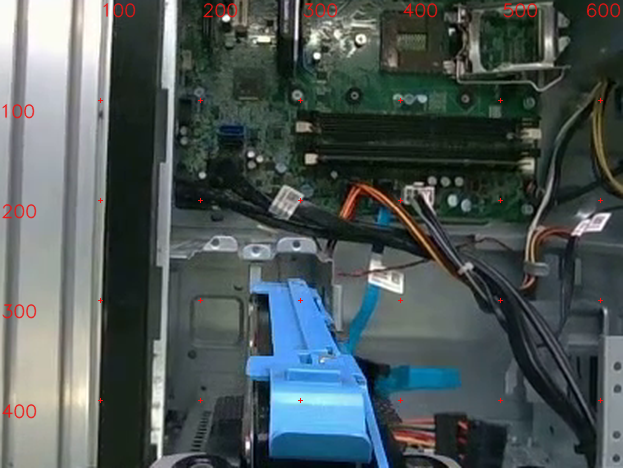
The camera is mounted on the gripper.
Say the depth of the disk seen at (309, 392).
11.8 cm, roughly.
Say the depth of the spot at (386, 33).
Roughly 41.3 cm.
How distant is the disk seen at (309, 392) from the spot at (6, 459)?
It comes to 39.5 cm.
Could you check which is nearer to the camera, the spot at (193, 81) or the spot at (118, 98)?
The spot at (118, 98), by the look of it.
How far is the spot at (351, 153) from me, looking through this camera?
The spot at (351, 153) sits about 40.6 cm away.
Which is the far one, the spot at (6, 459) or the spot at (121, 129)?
Farther: the spot at (6, 459)
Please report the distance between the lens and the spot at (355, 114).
Around 40.9 cm.
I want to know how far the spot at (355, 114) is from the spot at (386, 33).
Best guess: 6.0 cm.
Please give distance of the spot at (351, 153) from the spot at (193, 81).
About 11.7 cm, straight-line.
